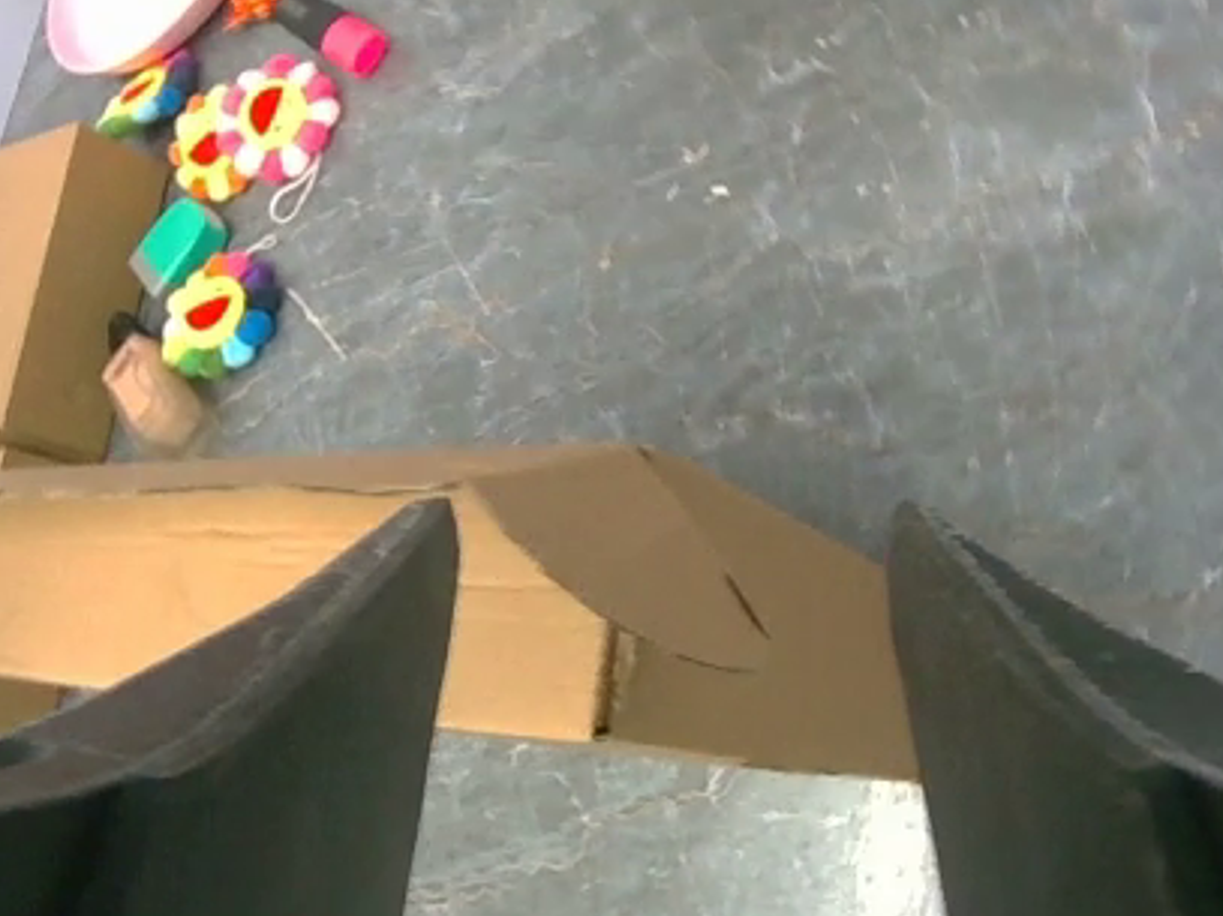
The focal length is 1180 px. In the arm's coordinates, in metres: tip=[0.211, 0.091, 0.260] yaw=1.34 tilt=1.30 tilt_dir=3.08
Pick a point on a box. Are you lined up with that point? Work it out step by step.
Box: at (647, 608)
Going straight down, the gripper lands at: (1109, 702)
Error right in the picture ≈ -0.034 m
Error up in the picture ≈ 0.000 m
Picture right, in the arm's axes = (cos(yaw), sin(yaw)) = (cos(1.34), sin(1.34)) = (0.229, 0.973)
Picture up, in the arm's axes = (-sin(yaw), cos(yaw)) = (-0.973, 0.229)
Move = error right × picture right + error up × picture up = -0.034 × (0.229, 0.973) + 0.000 × (-0.973, 0.229) = (-0.008, -0.033) m
Goal = tip + move = (0.211, 0.091) + (-0.008, -0.033) = (0.203, 0.058) m
Distance to move = √((-0.008)² + (-0.033)²) = 0.034 m
Lined up (within 0.02 m)? 0.034 ≥ 0.02, so no
